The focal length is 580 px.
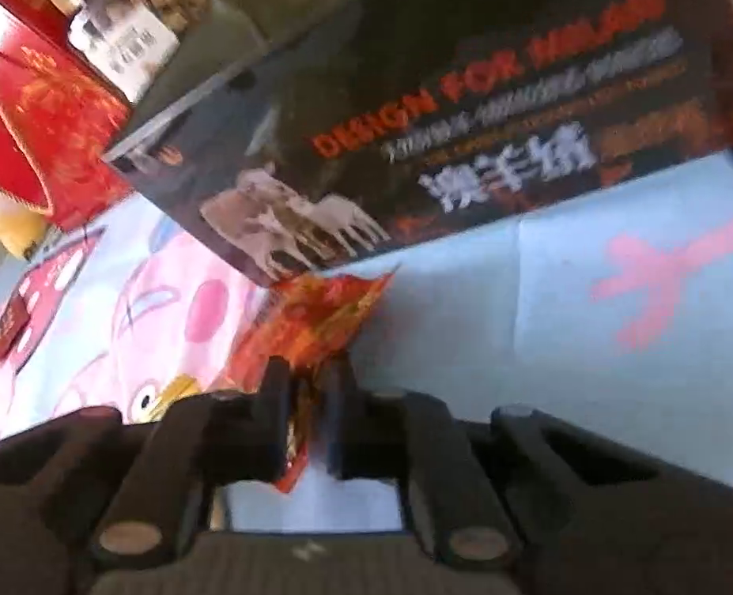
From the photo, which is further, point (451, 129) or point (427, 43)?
point (451, 129)

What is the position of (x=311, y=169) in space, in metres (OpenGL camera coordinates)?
(-0.016, 0.037, -0.169)

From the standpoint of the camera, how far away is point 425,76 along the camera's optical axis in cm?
13.3

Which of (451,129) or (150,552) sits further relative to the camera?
(451,129)

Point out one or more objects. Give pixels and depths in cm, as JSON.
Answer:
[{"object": "red snack packet", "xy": [311, 321], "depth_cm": 16.9}, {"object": "black box", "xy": [439, 92], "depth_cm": 13.6}]

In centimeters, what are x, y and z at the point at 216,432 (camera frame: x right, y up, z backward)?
(-2.3, -2.2, -8.9)

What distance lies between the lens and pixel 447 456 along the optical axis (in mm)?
79

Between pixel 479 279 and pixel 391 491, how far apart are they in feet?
0.21

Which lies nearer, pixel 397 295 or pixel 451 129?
pixel 451 129

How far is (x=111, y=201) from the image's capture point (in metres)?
0.45

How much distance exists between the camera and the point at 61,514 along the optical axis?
0.06 metres

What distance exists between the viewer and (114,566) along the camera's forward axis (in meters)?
0.05

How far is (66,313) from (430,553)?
0.39 metres

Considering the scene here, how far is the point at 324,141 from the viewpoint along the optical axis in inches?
6.23

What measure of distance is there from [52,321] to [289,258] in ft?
0.90

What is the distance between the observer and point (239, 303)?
240 millimetres

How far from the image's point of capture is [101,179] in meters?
0.43

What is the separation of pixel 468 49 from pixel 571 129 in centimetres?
3.4
